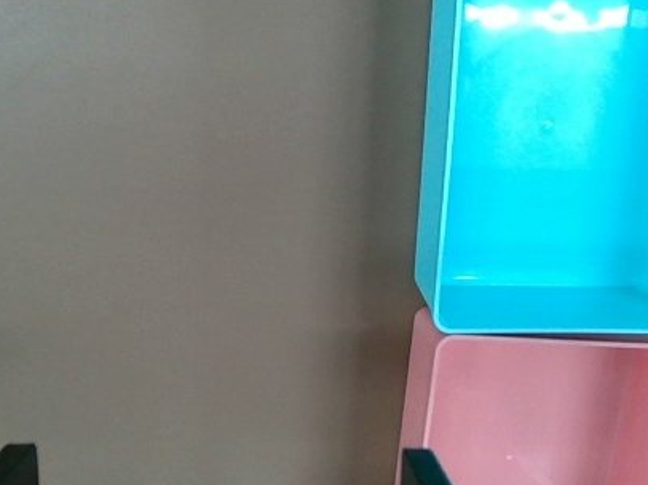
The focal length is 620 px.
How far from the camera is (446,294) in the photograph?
0.58 meters

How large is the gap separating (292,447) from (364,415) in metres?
0.08

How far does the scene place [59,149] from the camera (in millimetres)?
535

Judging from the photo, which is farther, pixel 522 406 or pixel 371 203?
pixel 522 406

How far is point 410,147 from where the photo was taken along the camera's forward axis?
57.0cm

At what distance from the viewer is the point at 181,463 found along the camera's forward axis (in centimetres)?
61.5

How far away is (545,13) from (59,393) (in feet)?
1.88

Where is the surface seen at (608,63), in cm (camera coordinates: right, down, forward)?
(25.4, -16.1, 57.5)

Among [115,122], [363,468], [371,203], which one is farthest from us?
[363,468]

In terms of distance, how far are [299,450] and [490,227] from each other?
29.0 centimetres

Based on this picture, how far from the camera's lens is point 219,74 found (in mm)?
537

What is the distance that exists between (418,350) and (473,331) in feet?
0.30

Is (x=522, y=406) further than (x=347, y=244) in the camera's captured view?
Yes

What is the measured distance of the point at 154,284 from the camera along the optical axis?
0.57 meters

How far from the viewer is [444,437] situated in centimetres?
63.7

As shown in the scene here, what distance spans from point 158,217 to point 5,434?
0.27m

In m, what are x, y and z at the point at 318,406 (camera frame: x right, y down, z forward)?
(-0.007, 0.162, 0.617)

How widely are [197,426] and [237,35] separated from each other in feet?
1.23

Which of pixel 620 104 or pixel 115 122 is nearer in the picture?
pixel 115 122

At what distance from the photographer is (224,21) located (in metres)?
0.53

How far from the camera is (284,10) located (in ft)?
1.74

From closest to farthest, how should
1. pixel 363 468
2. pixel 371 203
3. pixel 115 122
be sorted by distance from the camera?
1. pixel 115 122
2. pixel 371 203
3. pixel 363 468

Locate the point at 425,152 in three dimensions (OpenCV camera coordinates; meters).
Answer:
(0.089, -0.080, 0.558)
